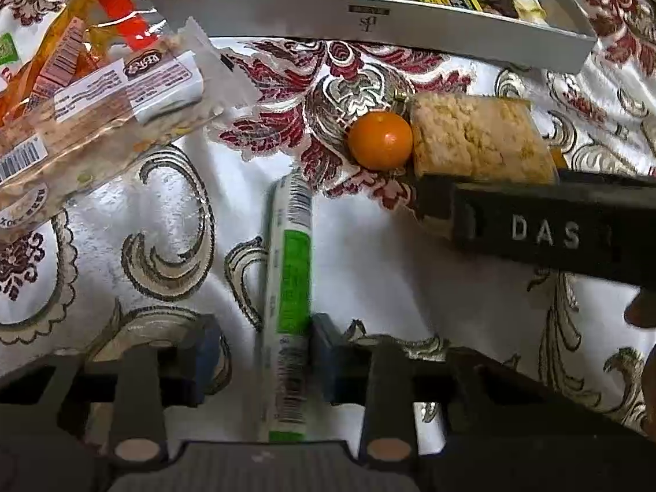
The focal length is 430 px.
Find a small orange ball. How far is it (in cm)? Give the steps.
Pixel: (381, 134)
Endpoints: (347, 140), (412, 140)
Span in pixels = 412 − 347 = 65 px
True span ≈ 3.3 cm
Distance = focal length × true span / span in pixels = 430 × 3.3 / 65 = 21.8 cm
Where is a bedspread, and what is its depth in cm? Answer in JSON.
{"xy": [149, 239], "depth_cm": 17.5}
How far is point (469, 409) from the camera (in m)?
0.067
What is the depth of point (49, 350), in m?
0.143
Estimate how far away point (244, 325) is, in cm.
16.3
